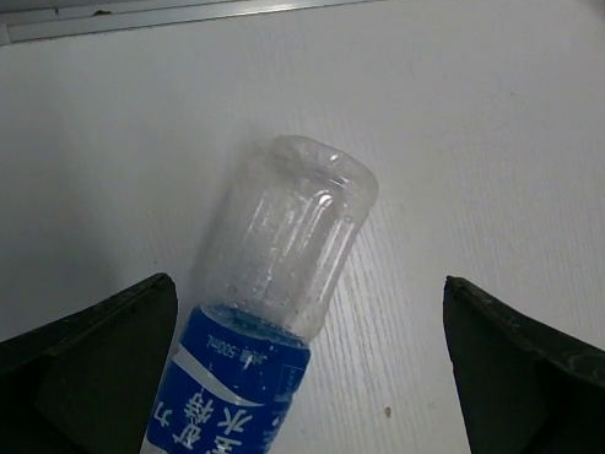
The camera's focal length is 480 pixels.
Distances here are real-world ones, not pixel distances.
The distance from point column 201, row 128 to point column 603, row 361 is 23.7 cm.
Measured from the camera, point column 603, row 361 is 7.9 cm away.
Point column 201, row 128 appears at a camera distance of 27.5 cm.
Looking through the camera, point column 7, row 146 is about 25.7 cm away.
